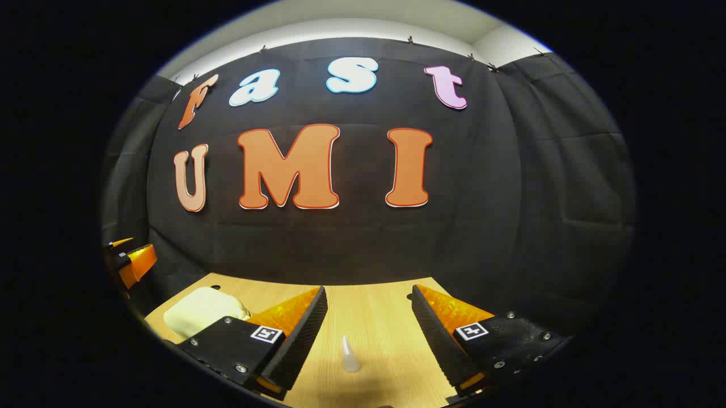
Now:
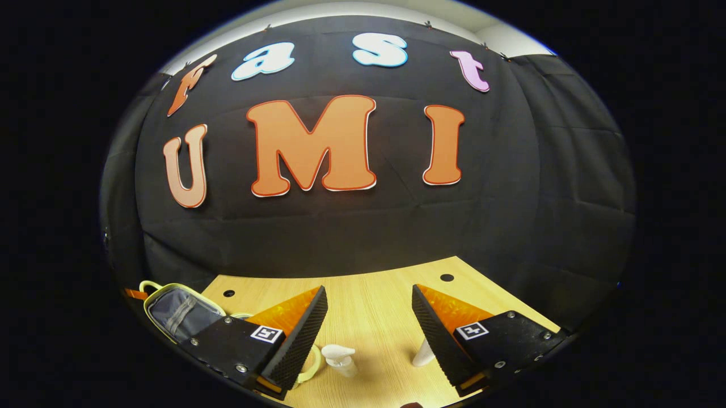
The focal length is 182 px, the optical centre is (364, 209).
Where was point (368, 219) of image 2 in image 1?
[333, 234]
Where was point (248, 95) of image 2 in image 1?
[240, 120]
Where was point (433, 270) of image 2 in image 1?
[404, 289]
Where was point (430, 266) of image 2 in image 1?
[401, 285]
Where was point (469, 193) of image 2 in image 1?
[440, 214]
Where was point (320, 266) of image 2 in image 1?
[296, 274]
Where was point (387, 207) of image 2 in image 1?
[351, 225]
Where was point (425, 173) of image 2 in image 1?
[388, 196]
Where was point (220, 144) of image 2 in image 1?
[218, 163]
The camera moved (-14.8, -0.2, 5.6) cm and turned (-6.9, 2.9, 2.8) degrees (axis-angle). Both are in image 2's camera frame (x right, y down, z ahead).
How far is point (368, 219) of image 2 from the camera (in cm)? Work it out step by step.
Same point in image 1: (333, 234)
Lens distortion: small
Corrected for the turn = (333, 234) rotated by (6.9, -2.9, -2.8) degrees = (325, 214)
Parallax in x = 325 - 368 = -43 px
Pixels from centre = 325 - 364 = -39 px
Depth = (focal length * move right - pixels from centre * move ahead) / parallax = (182 * (-14.8) - (-39) * 5.6) / (-43) = (-2693.6 - (-218.4)) / (-43) = -2475.2 / (-43) = 57.6 cm
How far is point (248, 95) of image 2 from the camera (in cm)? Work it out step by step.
Same point in image 1: (240, 120)
Lens distortion: too large to triangulate
Depth ~ 35.8 cm
